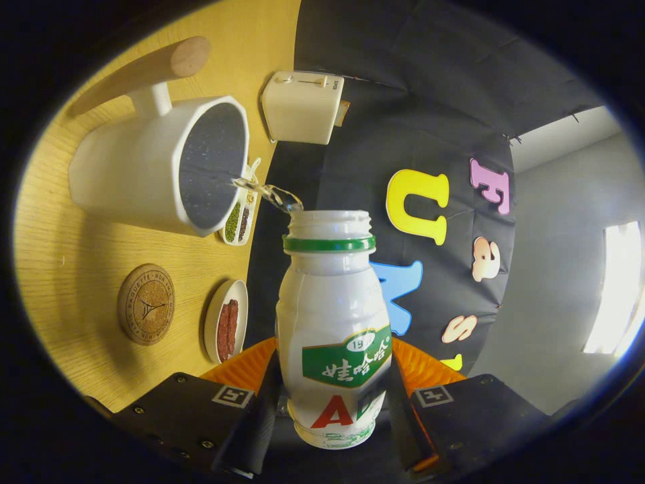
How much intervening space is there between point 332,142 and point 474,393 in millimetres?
1034

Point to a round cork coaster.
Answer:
(145, 304)

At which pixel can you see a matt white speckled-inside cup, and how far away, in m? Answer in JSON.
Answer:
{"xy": [166, 171], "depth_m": 0.051}

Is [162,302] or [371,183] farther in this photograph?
[371,183]

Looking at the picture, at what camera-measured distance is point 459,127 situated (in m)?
0.998

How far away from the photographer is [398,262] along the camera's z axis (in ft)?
2.846

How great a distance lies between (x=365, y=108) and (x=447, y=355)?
1.522 meters

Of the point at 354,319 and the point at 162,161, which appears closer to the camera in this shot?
the point at 162,161

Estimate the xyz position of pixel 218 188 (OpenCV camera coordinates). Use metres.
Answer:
(-0.057, -0.034, 0.109)

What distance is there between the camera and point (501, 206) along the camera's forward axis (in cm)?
98.4

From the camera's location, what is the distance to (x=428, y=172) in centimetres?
94.4

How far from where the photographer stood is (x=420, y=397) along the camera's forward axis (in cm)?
5.5

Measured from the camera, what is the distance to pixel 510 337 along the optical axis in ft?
2.850

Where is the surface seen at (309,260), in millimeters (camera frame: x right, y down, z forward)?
(-5, 8, 88)

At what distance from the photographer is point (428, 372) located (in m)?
0.079

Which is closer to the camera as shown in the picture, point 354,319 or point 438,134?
point 354,319

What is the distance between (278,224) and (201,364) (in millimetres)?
650

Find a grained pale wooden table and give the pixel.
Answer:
(76, 268)

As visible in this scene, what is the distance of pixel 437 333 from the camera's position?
842mm

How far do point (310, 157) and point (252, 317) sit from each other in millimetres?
791

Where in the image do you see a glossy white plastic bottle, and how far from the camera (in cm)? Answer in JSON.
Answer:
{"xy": [332, 322], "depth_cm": 8.1}
